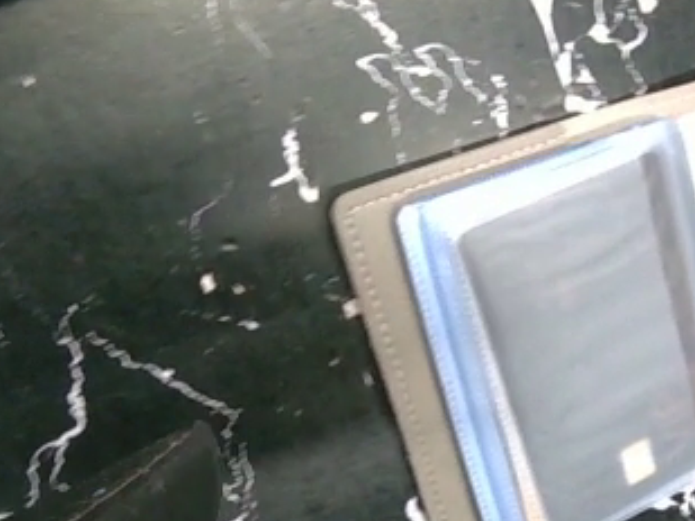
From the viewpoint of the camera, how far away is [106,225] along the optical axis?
19.3cm

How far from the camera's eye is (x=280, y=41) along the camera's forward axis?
0.192 metres

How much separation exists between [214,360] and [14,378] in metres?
0.041

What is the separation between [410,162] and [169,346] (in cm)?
6.7

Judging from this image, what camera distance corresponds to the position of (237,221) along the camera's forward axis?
198 mm

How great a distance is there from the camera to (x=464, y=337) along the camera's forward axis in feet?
0.654

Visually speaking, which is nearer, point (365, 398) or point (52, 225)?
point (52, 225)

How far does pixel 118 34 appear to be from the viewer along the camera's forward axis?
186mm

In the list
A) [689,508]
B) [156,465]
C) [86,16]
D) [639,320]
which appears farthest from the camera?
[689,508]

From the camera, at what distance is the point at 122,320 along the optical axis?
0.197m

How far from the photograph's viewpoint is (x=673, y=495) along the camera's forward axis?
23.5cm

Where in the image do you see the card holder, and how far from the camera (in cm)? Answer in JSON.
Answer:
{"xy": [682, 250], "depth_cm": 20.6}

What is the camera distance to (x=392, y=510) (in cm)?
21.9

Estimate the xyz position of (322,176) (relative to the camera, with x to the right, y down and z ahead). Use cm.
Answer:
(-0.5, -1.8, 19.9)

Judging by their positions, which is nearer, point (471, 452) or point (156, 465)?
point (156, 465)

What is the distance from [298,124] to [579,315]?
3.02 inches

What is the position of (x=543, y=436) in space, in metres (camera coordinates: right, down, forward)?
(0.047, 0.042, 0.205)
